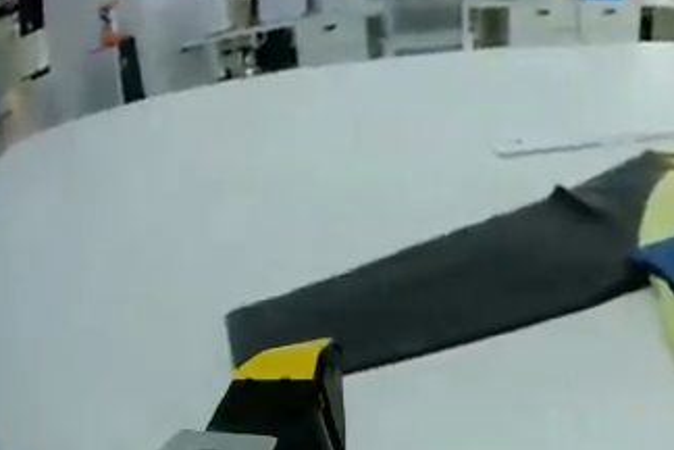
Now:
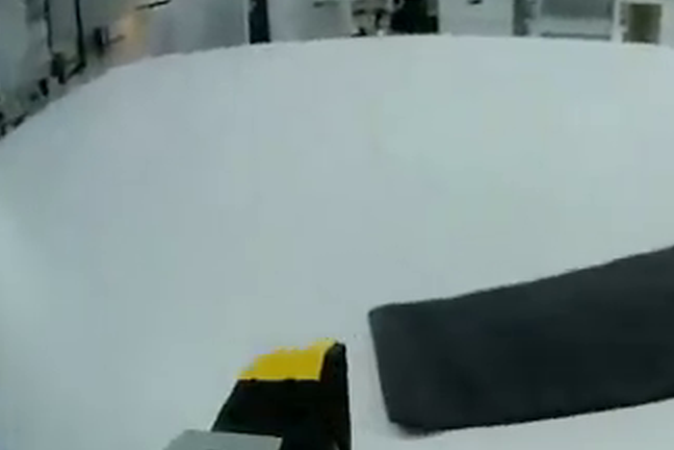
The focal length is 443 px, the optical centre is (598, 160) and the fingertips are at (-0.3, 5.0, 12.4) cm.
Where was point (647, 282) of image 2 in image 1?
[431, 263]
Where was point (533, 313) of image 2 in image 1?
[338, 299]
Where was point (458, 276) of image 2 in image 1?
[287, 278]
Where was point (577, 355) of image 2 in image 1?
[369, 326]
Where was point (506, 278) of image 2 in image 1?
[322, 275]
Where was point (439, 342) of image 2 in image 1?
[266, 332]
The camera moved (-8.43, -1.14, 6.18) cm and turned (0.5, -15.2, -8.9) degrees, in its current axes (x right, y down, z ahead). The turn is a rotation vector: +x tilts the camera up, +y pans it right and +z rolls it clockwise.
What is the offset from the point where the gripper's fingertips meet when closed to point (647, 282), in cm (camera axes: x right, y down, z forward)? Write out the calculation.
In image 1: (431, 263)
Lens distortion: too large to triangulate
Depth: about 27.6 cm
Right of the camera: about 3.2 cm
Down from the camera: about 7.8 cm
Offset = (right, down, depth) - fingertips = (3.2, 7.8, 27.6) - (-0.3, 5.0, 12.4) = (3.5, 2.8, 15.2) cm
Would the fingertips close on that exact spot? no
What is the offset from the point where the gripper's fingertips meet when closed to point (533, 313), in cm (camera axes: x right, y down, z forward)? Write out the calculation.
In image 1: (338, 299)
Lens distortion: too large to triangulate
Depth: about 24.3 cm
Right of the camera: about -3.7 cm
Down from the camera: about 8.8 cm
Offset = (right, down, depth) - fingertips = (-3.7, 8.8, 24.3) - (-0.3, 5.0, 12.4) = (-3.4, 3.8, 11.9) cm
Would the fingertips close on that exact spot? no
